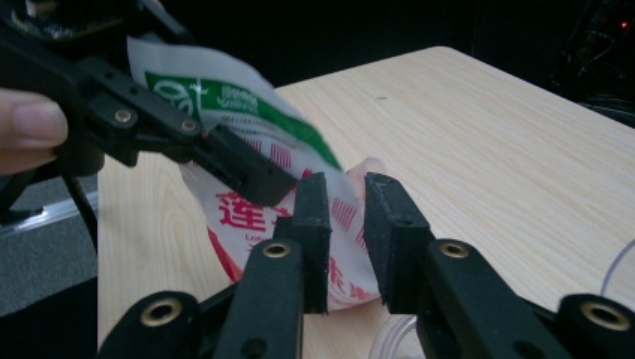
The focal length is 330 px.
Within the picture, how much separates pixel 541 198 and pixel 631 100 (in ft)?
5.41

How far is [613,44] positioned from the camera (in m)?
1.49

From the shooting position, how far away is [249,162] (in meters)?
0.14

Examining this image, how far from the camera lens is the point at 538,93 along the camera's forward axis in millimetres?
468

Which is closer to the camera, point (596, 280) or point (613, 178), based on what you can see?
point (596, 280)

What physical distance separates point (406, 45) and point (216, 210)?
1.32 m

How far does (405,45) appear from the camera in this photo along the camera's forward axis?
1.30 meters

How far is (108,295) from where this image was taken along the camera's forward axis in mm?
265

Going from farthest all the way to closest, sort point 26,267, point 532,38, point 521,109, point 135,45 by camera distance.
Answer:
point 532,38
point 26,267
point 521,109
point 135,45

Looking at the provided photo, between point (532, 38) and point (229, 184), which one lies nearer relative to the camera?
point (229, 184)

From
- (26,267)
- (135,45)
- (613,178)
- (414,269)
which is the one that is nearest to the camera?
(414,269)

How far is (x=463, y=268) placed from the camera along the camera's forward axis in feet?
0.21

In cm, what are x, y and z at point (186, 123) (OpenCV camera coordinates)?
(-5.6, -2.4, 13.8)

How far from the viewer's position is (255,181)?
145mm

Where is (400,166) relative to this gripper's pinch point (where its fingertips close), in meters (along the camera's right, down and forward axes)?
(0.084, -0.020, 0.251)

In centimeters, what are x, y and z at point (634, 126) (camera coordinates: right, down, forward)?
(134.5, -22.4, 137.3)

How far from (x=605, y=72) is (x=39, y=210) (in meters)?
2.56

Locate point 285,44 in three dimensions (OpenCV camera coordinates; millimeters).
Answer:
(-95, -406, 974)

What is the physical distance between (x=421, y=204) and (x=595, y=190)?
0.581 ft

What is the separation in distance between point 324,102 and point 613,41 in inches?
69.44

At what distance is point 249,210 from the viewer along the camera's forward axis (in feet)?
0.55

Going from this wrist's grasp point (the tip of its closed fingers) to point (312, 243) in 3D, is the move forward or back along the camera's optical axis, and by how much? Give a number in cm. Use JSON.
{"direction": "back", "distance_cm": 3.7}

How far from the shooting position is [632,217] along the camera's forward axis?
0.978ft

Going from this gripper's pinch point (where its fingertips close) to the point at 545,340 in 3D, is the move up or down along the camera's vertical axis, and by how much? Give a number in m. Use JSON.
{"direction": "down", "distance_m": 0.017}

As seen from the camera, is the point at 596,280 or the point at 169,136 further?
the point at 596,280

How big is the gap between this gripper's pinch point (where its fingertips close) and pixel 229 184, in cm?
5.9

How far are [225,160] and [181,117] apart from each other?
2.6 cm
